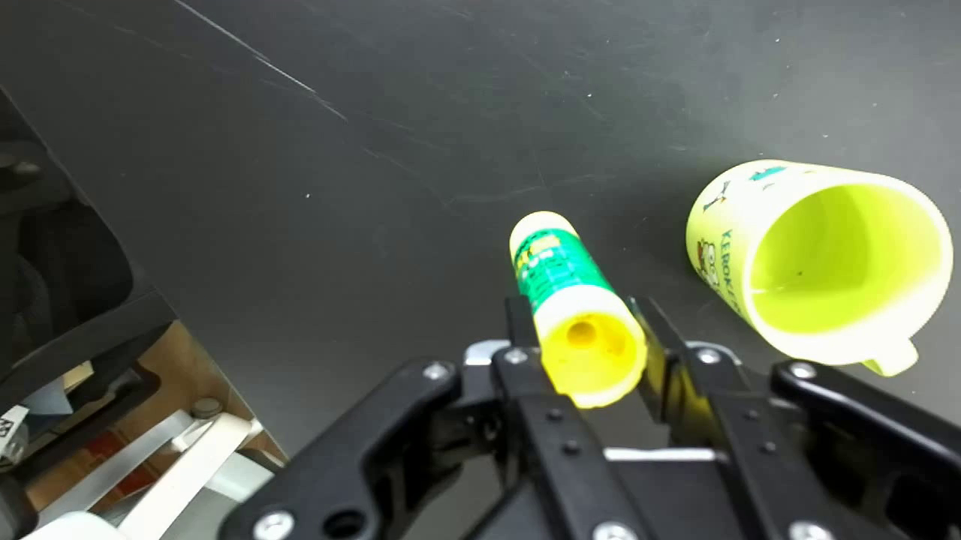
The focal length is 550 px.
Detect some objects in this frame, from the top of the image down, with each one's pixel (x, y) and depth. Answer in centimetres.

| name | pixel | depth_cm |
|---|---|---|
| yellow cup | [832, 266] | 31.0 |
| black office chair | [70, 296] | 65.1 |

